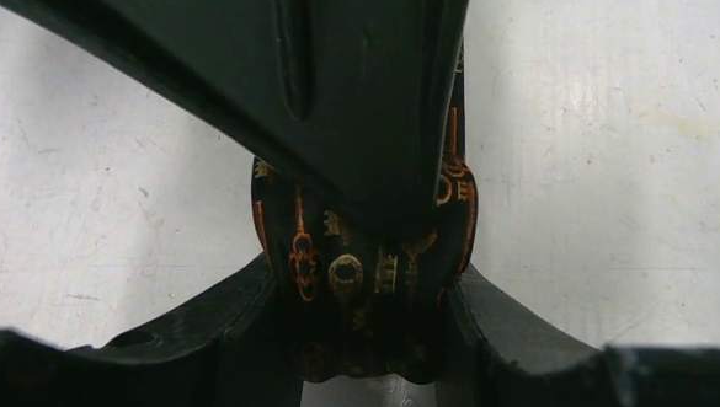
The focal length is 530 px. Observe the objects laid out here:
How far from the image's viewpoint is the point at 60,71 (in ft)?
0.632

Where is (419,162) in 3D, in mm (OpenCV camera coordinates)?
(10, -7, 93)

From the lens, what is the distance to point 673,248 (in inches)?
5.74

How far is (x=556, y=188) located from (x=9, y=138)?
0.598 feet

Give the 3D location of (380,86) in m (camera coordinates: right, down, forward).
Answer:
(0.003, -0.019, 0.084)

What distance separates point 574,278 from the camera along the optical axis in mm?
147

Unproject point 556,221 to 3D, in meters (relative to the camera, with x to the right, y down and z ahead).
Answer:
(0.058, 0.005, 0.153)

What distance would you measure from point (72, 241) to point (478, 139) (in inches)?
5.15

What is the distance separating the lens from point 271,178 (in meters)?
0.111

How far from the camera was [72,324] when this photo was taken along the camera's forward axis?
0.533 ft

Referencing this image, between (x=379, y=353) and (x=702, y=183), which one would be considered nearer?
(x=379, y=353)

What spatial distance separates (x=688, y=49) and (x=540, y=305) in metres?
0.098

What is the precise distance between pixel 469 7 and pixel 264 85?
12.0cm

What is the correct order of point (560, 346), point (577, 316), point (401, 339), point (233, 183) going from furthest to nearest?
point (233, 183) → point (577, 316) → point (401, 339) → point (560, 346)

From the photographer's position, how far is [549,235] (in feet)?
0.498

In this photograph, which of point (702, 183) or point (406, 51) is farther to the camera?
point (702, 183)

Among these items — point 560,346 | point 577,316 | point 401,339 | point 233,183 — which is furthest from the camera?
point 233,183

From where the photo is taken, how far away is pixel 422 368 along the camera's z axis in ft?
0.370

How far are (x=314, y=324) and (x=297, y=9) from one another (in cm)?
6.3

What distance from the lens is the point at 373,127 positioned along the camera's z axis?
0.088 m

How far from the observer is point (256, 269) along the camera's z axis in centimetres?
11.1

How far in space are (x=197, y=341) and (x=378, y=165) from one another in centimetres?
4.1

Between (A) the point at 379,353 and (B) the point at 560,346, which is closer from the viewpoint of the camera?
(B) the point at 560,346
